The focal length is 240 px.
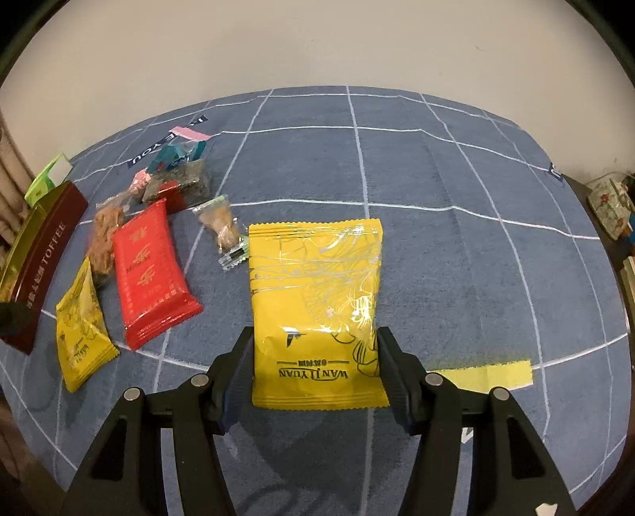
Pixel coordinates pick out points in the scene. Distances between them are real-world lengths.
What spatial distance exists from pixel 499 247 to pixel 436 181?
0.263 feet

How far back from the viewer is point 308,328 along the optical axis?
10.8 cm

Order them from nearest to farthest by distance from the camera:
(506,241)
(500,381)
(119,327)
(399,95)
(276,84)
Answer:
(500,381) → (119,327) → (506,241) → (399,95) → (276,84)

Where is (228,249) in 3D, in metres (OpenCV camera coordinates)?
(-0.057, -0.013, 0.153)

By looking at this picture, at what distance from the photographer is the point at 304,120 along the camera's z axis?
25.5 cm

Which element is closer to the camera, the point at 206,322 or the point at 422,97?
the point at 206,322

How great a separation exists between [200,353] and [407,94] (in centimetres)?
44.1

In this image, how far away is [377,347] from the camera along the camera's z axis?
0.348 ft

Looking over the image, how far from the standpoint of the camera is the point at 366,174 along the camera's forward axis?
19.6cm

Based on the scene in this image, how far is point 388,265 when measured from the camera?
149 mm

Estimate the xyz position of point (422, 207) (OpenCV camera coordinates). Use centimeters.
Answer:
(8.3, -4.9, 17.4)

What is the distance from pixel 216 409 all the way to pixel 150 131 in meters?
0.47

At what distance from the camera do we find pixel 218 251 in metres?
0.16

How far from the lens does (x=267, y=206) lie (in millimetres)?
182

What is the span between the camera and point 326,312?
110mm

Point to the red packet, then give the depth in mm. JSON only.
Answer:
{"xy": [148, 273], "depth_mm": 138}

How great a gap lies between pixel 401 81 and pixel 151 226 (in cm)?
41.8

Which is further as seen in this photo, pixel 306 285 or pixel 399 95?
pixel 399 95
